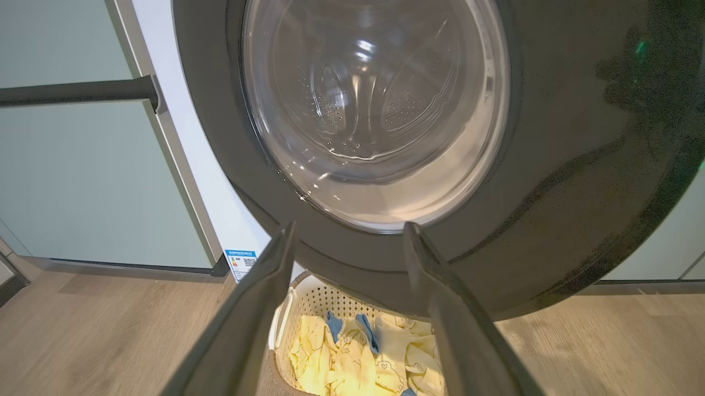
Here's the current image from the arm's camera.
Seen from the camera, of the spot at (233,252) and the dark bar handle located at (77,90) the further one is the spot at (233,252).
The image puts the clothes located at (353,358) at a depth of 0.476m.
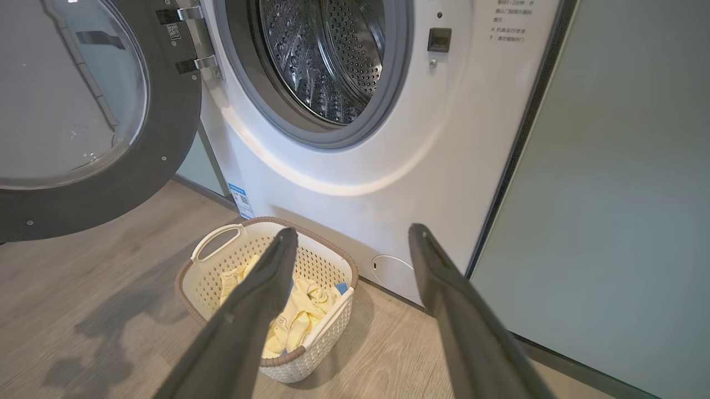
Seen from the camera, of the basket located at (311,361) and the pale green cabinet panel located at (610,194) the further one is the basket.
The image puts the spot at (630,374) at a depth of 0.360m.
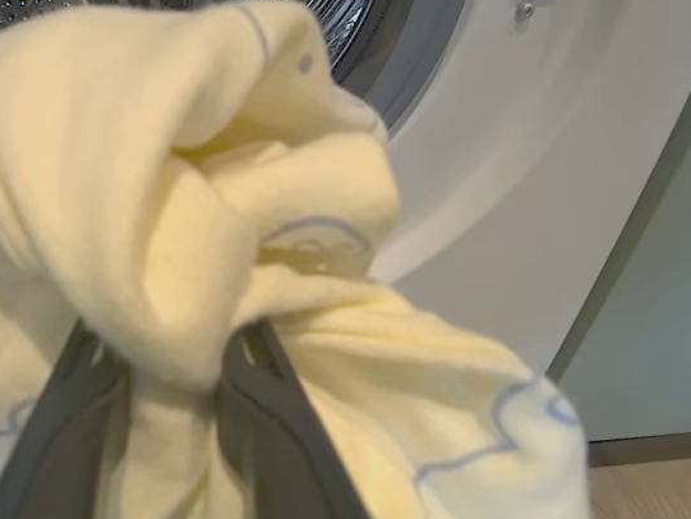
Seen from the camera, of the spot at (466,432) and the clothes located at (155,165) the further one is the spot at (466,432).
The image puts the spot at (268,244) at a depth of 0.095m.
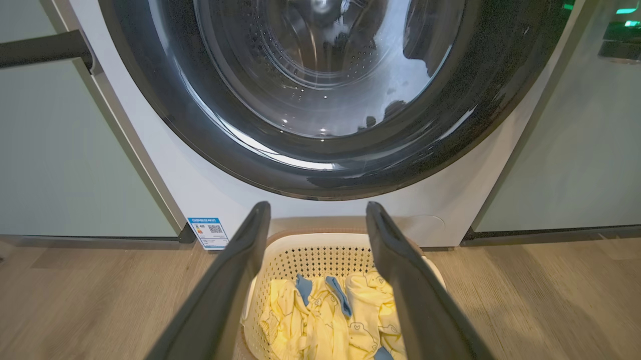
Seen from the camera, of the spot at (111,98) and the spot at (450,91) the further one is the spot at (111,98).
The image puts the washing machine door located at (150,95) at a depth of 0.304m.
